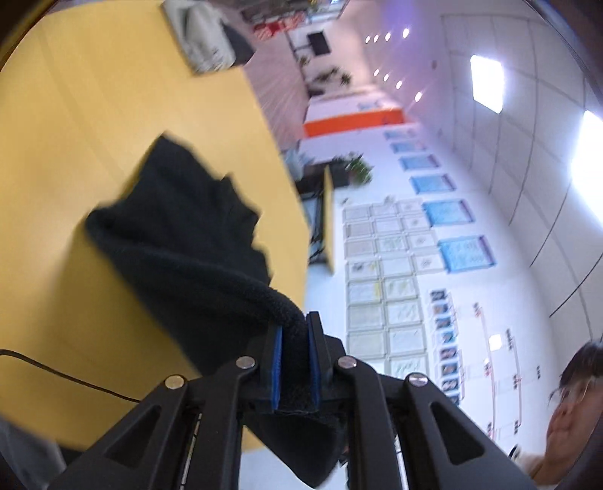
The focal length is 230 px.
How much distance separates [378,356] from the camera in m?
1.76

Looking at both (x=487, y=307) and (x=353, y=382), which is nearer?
(x=353, y=382)

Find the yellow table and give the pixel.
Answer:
(75, 132)

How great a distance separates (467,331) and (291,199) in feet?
6.12

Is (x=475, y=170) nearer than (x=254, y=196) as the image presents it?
No

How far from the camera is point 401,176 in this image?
314.9cm

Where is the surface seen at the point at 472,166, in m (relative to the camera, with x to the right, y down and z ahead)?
(2.781, -1.435, 2.698)

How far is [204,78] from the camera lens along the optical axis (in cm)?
54.0

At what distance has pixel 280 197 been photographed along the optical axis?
1.10 meters

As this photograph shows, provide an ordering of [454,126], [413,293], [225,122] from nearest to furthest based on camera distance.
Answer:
[225,122] < [413,293] < [454,126]

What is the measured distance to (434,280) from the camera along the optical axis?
202.3 centimetres

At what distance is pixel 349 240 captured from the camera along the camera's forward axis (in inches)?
105.30

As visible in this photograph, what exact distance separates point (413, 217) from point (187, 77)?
2.75 m

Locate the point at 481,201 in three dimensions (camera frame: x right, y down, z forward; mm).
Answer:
(2530, -762, 2379)

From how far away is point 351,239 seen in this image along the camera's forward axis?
8.796ft

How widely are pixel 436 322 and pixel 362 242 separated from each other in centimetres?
124.3

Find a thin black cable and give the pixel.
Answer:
(68, 377)

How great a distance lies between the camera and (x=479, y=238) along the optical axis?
2.09m

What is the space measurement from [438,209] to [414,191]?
1.529 ft

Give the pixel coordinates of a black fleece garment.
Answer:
[181,241]
